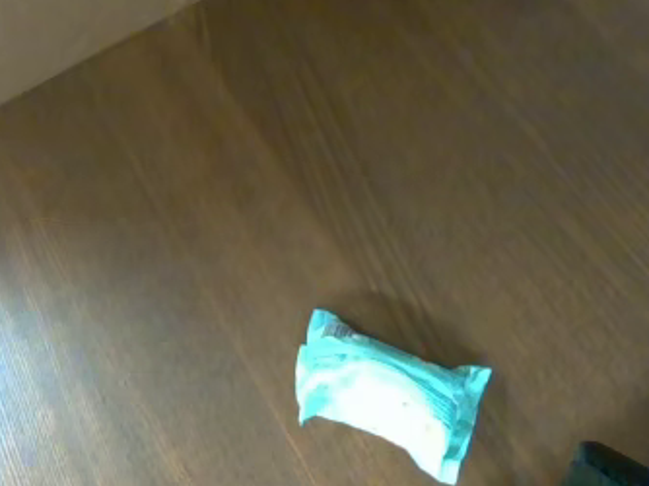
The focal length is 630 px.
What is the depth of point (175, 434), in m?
0.431
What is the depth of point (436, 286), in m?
0.446
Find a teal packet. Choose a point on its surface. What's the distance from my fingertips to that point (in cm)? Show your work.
Where the fingertips would meet: at (249, 481), depth ≈ 9.5 cm
Teal packet: at (368, 385), depth ≈ 39.1 cm
Ahead = object depth - fingertip depth = 39.1 - 9.5 = 29.6 cm
Right of the fingertips ≈ 7.0 cm
Down from the fingertips ≈ 4.5 cm
Distance = √(ahead² + right² + down²) = √(29.6² + 7.0² + 4.5²) = 30.7 cm
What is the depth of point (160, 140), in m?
0.512
